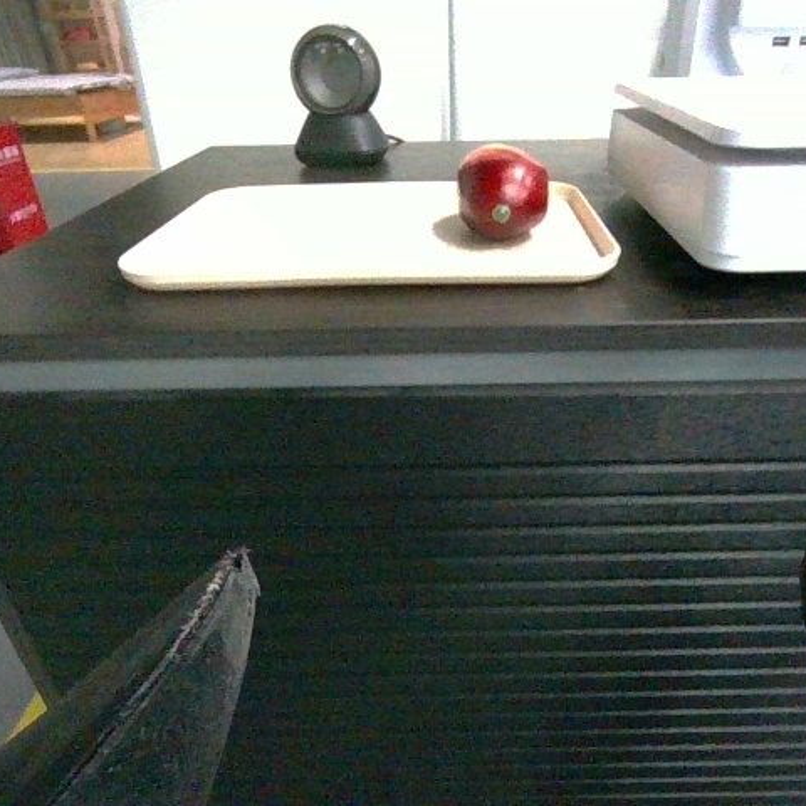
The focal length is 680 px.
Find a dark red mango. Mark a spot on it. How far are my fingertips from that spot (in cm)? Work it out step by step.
Where the fingertips would meet: pixel (523, 571), depth ~ 10.0 cm
Dark red mango: pixel (501, 193), depth ~ 42.5 cm
Ahead = object depth - fingertip depth = 42.5 - 10.0 = 32.5 cm
Right of the fingertips ~ 1.4 cm
Down from the fingertips ~ -16.4 cm
Total distance = sqrt(ahead**2 + right**2 + down**2) = sqrt(32.5**2 + 1.4**2 + (-16.4)**2) = 36.4 cm
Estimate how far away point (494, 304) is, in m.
0.366
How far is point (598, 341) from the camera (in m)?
0.342
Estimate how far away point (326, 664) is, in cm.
44.9
